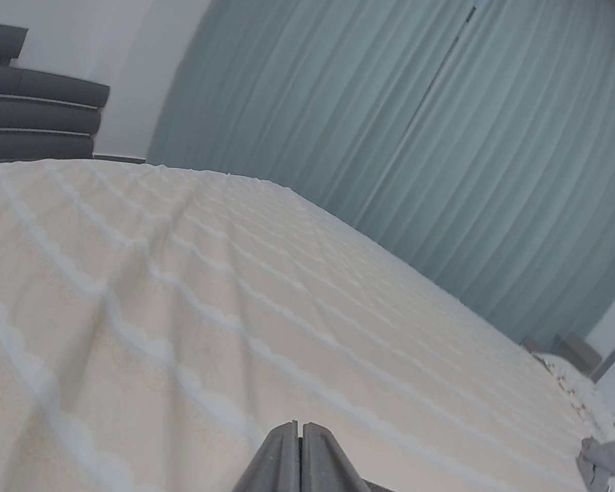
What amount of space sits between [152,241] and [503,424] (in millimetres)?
562

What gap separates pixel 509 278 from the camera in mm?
1301

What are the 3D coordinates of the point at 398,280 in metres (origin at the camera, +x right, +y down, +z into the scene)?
(0.259, 0.093, 0.727)

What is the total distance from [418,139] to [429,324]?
3.733 feet

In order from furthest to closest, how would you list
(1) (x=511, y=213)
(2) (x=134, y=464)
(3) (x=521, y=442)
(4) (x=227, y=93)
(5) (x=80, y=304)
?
1. (4) (x=227, y=93)
2. (1) (x=511, y=213)
3. (3) (x=521, y=442)
4. (5) (x=80, y=304)
5. (2) (x=134, y=464)

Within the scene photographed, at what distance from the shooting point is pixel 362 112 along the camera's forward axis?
1.389 metres

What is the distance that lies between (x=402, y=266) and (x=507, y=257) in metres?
0.805

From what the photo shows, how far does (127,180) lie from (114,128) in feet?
5.619

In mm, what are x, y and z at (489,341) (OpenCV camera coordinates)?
(593, 287, 720)

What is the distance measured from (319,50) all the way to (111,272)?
1.678m

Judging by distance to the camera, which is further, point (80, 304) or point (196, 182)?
point (196, 182)

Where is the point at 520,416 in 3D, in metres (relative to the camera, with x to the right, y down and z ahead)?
(0.413, 0.302, 0.354)

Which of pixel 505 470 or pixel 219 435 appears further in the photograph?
pixel 505 470

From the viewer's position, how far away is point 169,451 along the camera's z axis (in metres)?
0.101

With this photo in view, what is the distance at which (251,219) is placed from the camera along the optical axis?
0.529 m

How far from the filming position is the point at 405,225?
1.430 metres

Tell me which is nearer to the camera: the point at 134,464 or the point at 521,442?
the point at 134,464

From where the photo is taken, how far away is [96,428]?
90 mm

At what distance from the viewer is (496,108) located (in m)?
1.173

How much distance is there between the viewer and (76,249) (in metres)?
0.201

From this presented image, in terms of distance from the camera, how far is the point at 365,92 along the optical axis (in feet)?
4.472

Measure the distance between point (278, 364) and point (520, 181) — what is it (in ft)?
5.245

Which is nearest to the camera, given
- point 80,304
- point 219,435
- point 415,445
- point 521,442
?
point 219,435
